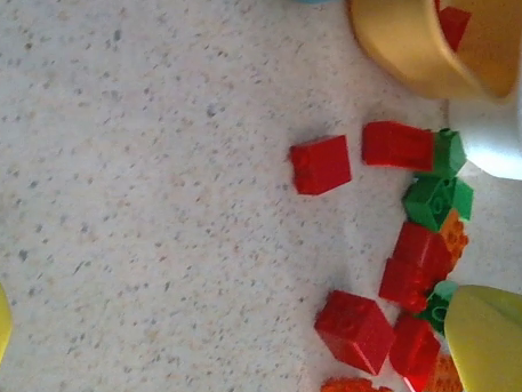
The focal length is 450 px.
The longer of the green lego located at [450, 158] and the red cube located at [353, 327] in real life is the red cube.
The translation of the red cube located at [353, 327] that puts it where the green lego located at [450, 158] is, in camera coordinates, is 0.100 metres right, 0.102 metres up and 0.077 metres forward.
